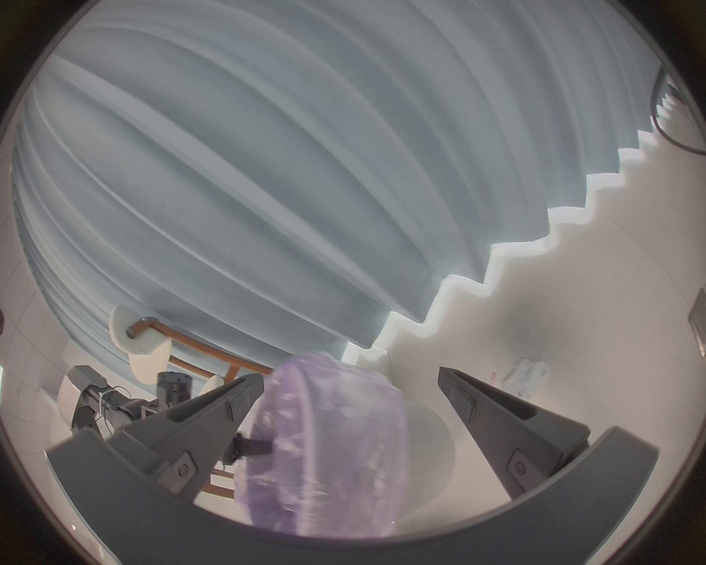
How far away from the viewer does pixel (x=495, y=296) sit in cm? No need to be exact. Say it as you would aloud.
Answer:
forty-six centimetres
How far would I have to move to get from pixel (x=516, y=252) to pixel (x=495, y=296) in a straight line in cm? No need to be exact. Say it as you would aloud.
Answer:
sixteen centimetres
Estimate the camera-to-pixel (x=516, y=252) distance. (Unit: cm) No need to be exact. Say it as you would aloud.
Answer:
forty-six centimetres
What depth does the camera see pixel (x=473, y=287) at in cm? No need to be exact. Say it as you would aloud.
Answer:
fifty-two centimetres
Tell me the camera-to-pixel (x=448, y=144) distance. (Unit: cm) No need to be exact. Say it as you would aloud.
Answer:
thirty centimetres
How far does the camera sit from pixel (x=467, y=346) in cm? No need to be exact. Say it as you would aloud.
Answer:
forty-five centimetres
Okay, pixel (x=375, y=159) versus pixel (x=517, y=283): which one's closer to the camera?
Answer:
pixel (x=375, y=159)
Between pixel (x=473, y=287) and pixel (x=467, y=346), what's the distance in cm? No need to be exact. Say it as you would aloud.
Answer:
nineteen centimetres
